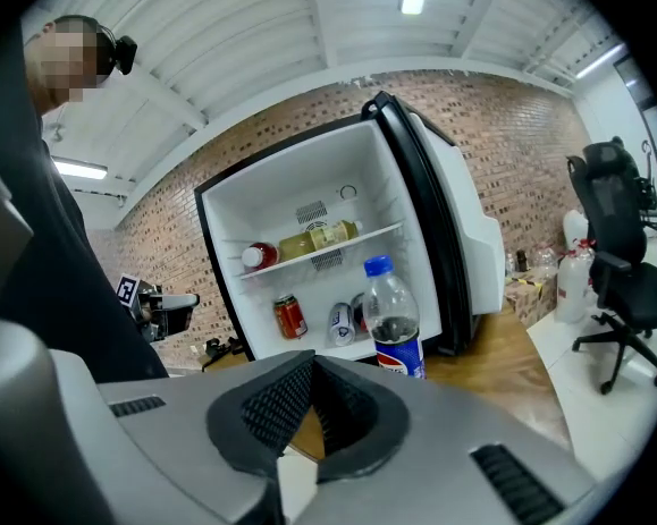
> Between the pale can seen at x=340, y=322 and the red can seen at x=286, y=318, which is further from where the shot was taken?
the red can
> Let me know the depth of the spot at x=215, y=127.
129.1 centimeters
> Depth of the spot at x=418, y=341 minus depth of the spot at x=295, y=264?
-33.7 centimeters
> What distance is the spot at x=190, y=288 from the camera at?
150.3 centimeters
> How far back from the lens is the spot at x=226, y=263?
33.2 centimeters
